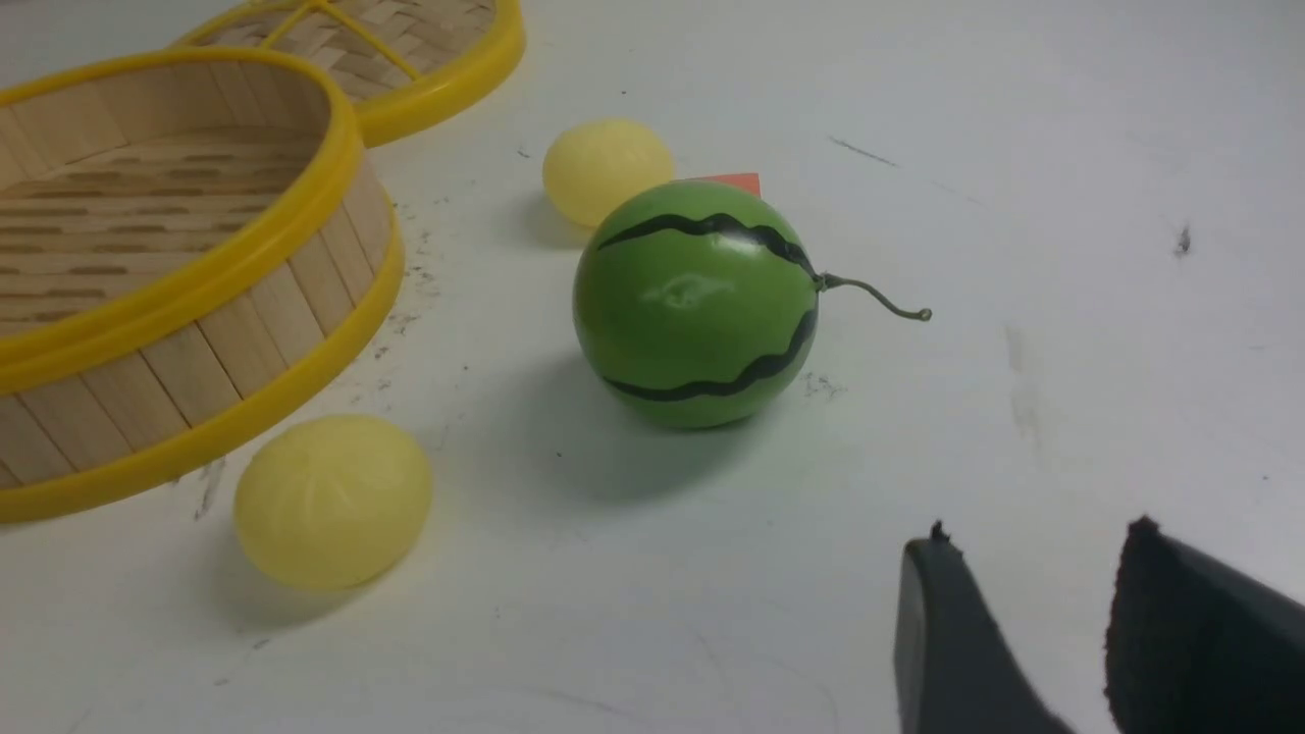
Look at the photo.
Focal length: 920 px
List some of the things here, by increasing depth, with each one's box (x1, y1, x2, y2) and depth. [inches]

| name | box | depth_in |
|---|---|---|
| green watermelon | [573, 180, 932, 428] | 9.9 |
| yellow round fruit | [234, 415, 432, 590] | 10.0 |
| yellow round fruit | [543, 118, 675, 227] | 14.7 |
| bamboo steamer basket | [0, 48, 403, 522] | 14.8 |
| bamboo steamer basket | [176, 0, 525, 147] | 19.1 |

